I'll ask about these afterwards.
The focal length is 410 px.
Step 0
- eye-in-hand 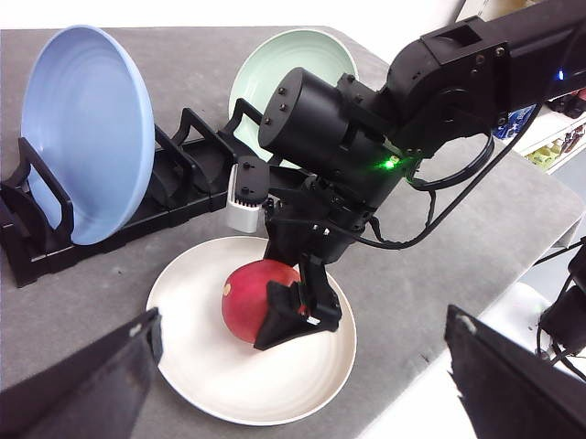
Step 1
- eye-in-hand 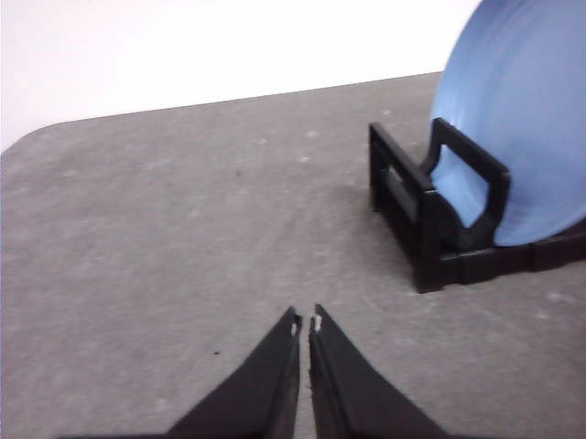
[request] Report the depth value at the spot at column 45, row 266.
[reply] 35.1 cm
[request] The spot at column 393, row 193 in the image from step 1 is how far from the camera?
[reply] 32.0 cm
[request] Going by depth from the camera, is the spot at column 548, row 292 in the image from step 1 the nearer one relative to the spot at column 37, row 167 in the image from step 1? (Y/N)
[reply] Y
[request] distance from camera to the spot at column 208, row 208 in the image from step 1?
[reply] 40.3 cm
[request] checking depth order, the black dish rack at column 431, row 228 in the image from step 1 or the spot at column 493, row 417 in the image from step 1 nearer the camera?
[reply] the spot at column 493, row 417 in the image from step 1
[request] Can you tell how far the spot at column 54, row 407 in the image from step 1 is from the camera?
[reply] 23.6 cm
